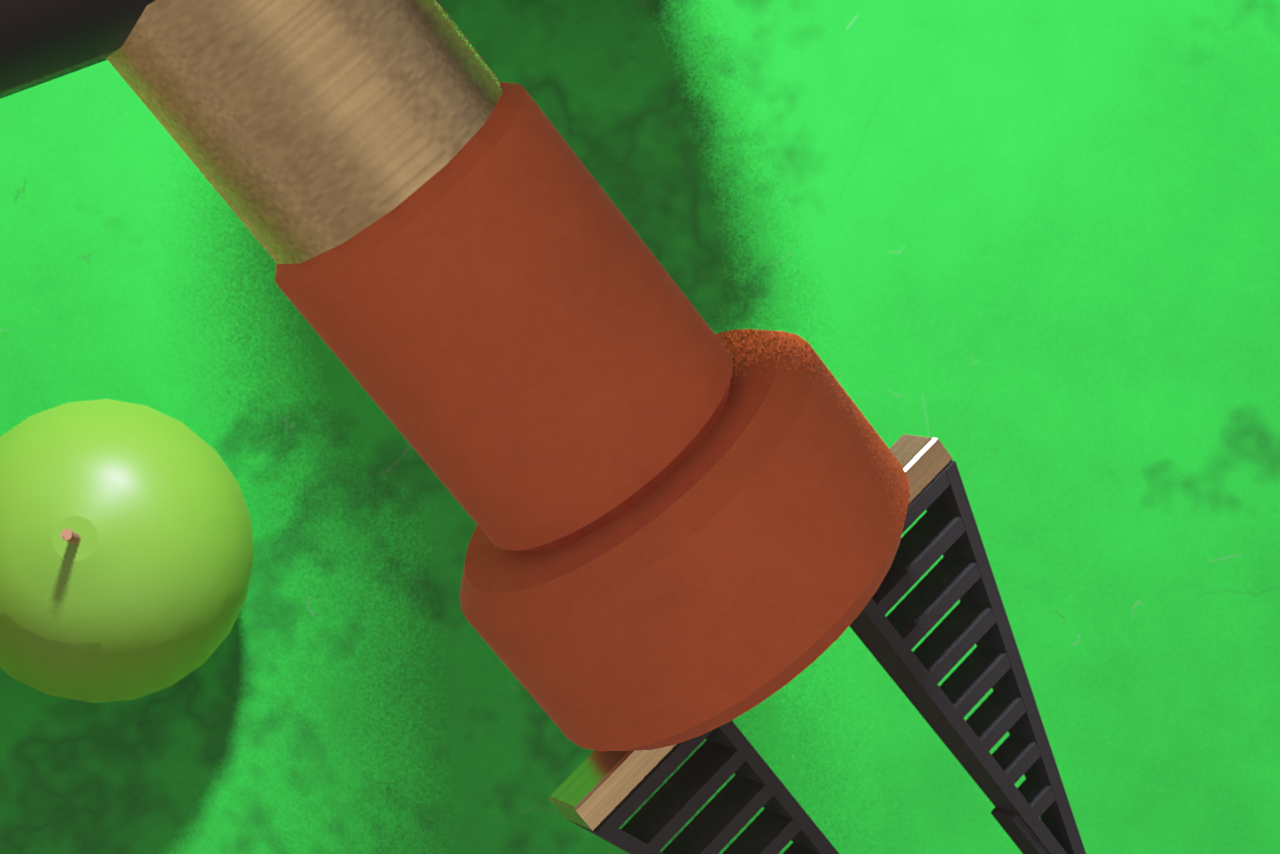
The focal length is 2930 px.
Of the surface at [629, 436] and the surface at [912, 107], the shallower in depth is the surface at [629, 436].
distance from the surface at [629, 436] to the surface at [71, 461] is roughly 198 mm
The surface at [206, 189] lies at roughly 720 mm from the camera.
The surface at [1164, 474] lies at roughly 712 mm from the camera.
